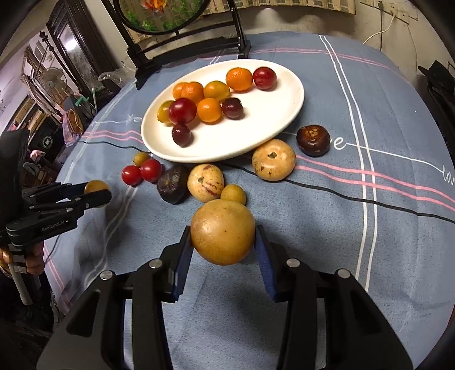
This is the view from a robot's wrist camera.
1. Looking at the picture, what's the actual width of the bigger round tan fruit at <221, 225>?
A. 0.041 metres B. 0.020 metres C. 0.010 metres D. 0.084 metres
A
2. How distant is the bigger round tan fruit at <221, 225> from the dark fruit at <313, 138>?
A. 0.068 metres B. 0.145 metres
B
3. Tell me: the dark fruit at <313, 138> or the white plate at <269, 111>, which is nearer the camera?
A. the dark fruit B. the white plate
A
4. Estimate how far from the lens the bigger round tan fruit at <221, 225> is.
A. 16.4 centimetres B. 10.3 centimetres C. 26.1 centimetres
B
